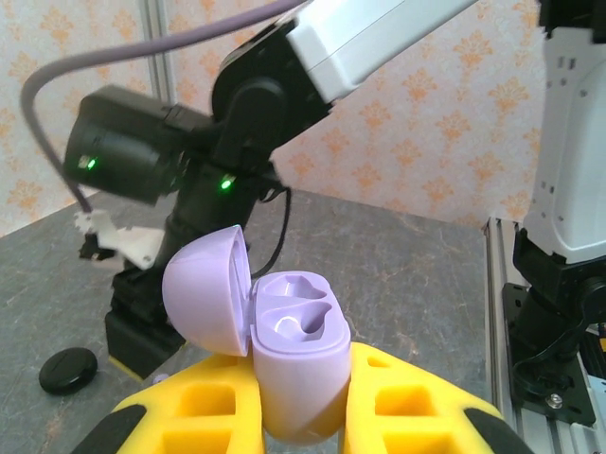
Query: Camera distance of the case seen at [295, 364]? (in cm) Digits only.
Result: 6.6
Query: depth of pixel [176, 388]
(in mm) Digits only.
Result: 68
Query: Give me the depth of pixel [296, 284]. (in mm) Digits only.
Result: 94
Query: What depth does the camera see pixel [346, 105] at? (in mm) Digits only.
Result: 710
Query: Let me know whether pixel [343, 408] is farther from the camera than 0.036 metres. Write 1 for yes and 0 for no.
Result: 1
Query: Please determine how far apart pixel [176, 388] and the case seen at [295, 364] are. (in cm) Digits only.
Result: 2.2
